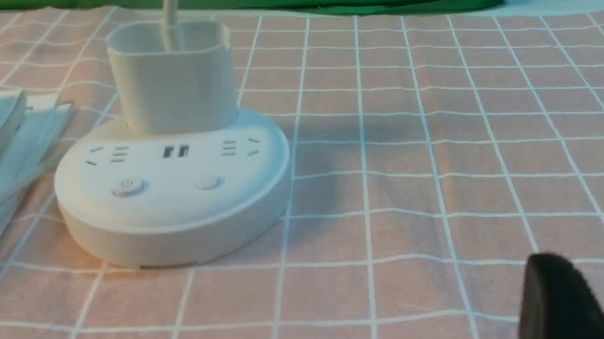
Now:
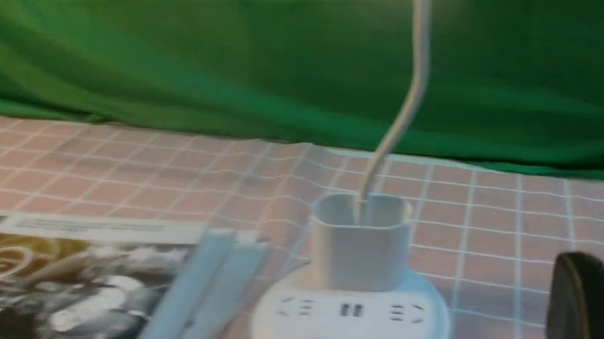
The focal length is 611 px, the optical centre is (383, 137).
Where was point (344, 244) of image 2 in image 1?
[154, 75]
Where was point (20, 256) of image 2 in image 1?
out of view
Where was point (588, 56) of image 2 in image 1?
out of view
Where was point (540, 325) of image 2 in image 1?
[385, 143]
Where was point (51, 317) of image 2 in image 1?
out of view
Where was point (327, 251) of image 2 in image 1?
[135, 86]
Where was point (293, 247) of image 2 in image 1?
[104, 107]
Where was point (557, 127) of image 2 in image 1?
out of view
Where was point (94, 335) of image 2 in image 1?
out of view
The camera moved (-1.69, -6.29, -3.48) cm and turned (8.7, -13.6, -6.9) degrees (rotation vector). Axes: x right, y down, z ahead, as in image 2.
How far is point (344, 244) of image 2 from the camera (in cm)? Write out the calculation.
In image 1: (154, 75)
Lens distortion: small
With the camera's turn undone = (154, 75) rotated by (-8.7, 13.6, 6.9) degrees = (312, 152)
Shift in y = 152 - 244 = -92 px
Pixels from centre = 152 - 137 = 15 px
Depth = (focal length · move down - pixels from centre · move ahead) / shift = (611 · (-6.29) - 15 · (-3.48)) / (-92) = (-3843.19 - (-52.2)) / (-92) = -3790.99 / (-92) = 41.2 cm
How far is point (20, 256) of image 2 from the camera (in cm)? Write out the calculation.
In image 1: out of view, so can't triangulate
Depth by eye ≈ 47.9 cm
